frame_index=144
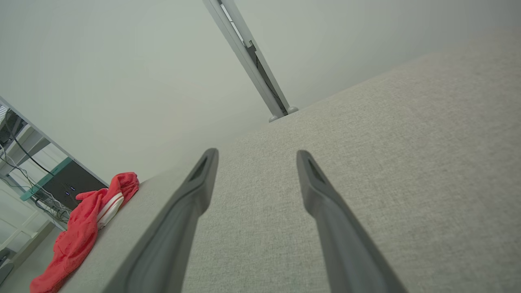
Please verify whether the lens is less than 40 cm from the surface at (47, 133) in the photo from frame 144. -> no
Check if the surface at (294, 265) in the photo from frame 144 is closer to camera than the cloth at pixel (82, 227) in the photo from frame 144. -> yes
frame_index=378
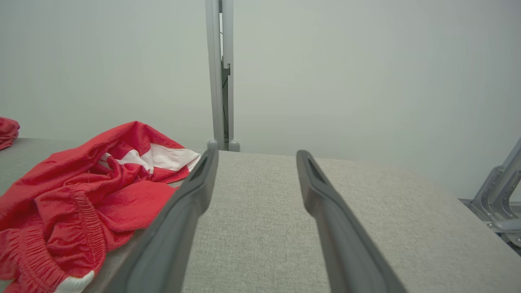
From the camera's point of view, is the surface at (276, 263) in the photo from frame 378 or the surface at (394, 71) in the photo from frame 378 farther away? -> The surface at (394, 71) in the photo from frame 378, by depth.
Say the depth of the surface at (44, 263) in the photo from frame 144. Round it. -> Approximately 173 cm.
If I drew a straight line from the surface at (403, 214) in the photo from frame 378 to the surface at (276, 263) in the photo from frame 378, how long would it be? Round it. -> approx 19 cm
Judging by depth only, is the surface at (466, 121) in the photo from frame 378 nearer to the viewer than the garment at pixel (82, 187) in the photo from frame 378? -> no
